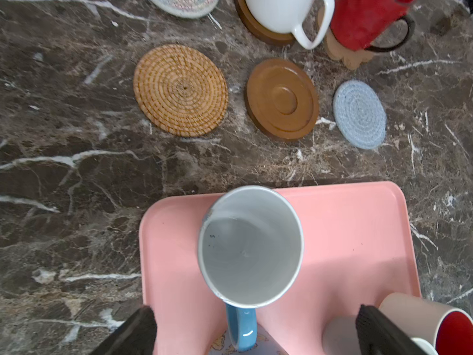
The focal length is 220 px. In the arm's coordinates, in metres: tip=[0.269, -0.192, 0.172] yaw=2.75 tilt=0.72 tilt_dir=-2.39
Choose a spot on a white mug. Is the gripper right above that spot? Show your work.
White mug: pixel (281, 15)
Spot straight below the gripper: (223, 291)
Error right in the image ≈ 0.082 m
Error up in the image ≈ 0.297 m
Image right, in the arm's axes = (cos(yaw), sin(yaw)) = (cos(2.75), sin(2.75)) = (-0.924, 0.382)
Image up, in the arm's axes = (-sin(yaw), cos(yaw)) = (-0.382, -0.924)
Move = error right · image right + error up · image up = 0.082 · (-0.924, 0.382) + 0.297 · (-0.382, -0.924) = (-0.189, -0.243) m
Target = tip + move = (0.269, -0.192) + (-0.189, -0.243) = (0.080, -0.435) m
Length of the move = √((-0.189)² + (-0.243)²) = 0.308 m
Lined up (within 0.02 m)? 0.308 ≥ 0.02, so no
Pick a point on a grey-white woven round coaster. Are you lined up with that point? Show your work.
Grey-white woven round coaster: pixel (357, 108)
Spot straight below the gripper: (223, 291)
Error right in the image ≈ 0.232 m
Error up in the image ≈ 0.224 m
Image right, in the arm's axes = (cos(yaw), sin(yaw)) = (cos(2.75), sin(2.75)) = (-0.924, 0.382)
Image up, in the arm's axes = (-sin(yaw), cos(yaw)) = (-0.382, -0.924)
Move = error right · image right + error up · image up = 0.232 · (-0.924, 0.382) + 0.224 · (-0.382, -0.924) = (-0.300, -0.118) m
Target = tip + move = (0.269, -0.192) + (-0.300, -0.118) = (-0.031, -0.310) m
Length of the move = √((-0.300)² + (-0.118)²) = 0.322 m
Lined up (within 0.02 m)? 0.322 ≥ 0.02, so no
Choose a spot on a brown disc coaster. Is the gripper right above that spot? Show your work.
Brown disc coaster: pixel (281, 95)
Spot straight below the gripper: (223, 291)
Error right in the image ≈ 0.097 m
Error up in the image ≈ 0.215 m
Image right, in the arm's axes = (cos(yaw), sin(yaw)) = (cos(2.75), sin(2.75)) = (-0.924, 0.382)
Image up, in the arm's axes = (-sin(yaw), cos(yaw)) = (-0.382, -0.924)
Move = error right · image right + error up · image up = 0.097 · (-0.924, 0.382) + 0.215 · (-0.382, -0.924) = (-0.172, -0.162) m
Target = tip + move = (0.269, -0.192) + (-0.172, -0.162) = (0.097, -0.354) m
Length of the move = √((-0.172)² + (-0.162)²) = 0.236 m
Lined up (within 0.02 m)? 0.236 ≥ 0.02, so no
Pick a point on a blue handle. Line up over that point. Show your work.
Blue handle: pixel (240, 317)
Spot straight below the gripper: (223, 291)
Error right in the image ≈ 0.016 m
Error up in the image ≈ -0.021 m
Image right, in the arm's axes = (cos(yaw), sin(yaw)) = (cos(2.75), sin(2.75)) = (-0.924, 0.382)
Image up, in the arm's axes = (-sin(yaw), cos(yaw)) = (-0.382, -0.924)
Move = error right · image right + error up · image up = 0.016 · (-0.924, 0.382) + (-0.021) · (-0.382, -0.924) = (-0.007, 0.026) m
Target = tip + move = (0.269, -0.192) + (-0.007, 0.026) = (0.262, -0.166) m
Length of the move = √((-0.007)² + 0.026²) = 0.027 m
Lined up before the move (within 0.02 m)? 0.027 ≥ 0.02, so no
